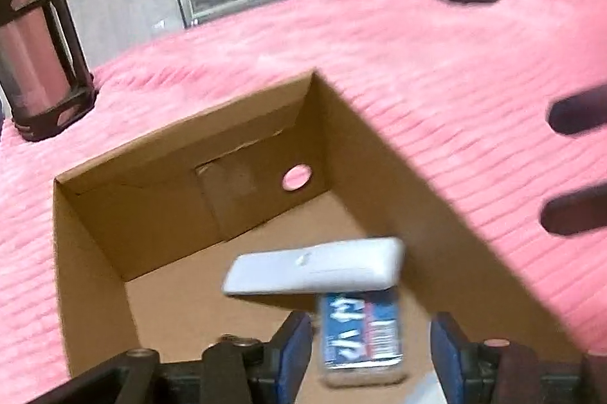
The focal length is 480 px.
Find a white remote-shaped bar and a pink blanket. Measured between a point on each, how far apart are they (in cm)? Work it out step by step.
White remote-shaped bar: pixel (315, 273), depth ≈ 32.2 cm
Pink blanket: pixel (450, 87), depth ≈ 53.2 cm
Gap across the image ≈ 21.9 cm
Depth gap = 53.2 - 32.2 = 21.0 cm
Total distance = √(gap across the image² + depth gap²) = √(21.9² + 21.0²) = 30.3 cm
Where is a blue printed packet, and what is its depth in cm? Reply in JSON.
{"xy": [363, 341], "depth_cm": 30.1}
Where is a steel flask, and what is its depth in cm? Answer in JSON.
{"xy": [26, 36], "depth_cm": 44.3}
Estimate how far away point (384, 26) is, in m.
0.64
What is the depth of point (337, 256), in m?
0.32
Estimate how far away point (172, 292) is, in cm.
36.4
